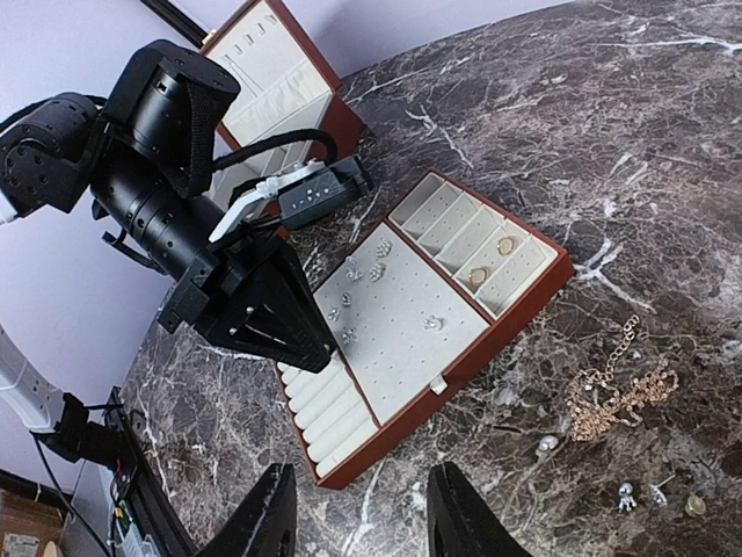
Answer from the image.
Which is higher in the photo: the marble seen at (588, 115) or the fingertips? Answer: the marble seen at (588, 115)
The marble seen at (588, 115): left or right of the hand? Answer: right
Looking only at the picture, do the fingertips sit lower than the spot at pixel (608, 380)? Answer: yes
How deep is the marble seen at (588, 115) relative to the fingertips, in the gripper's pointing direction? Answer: 9.2 inches
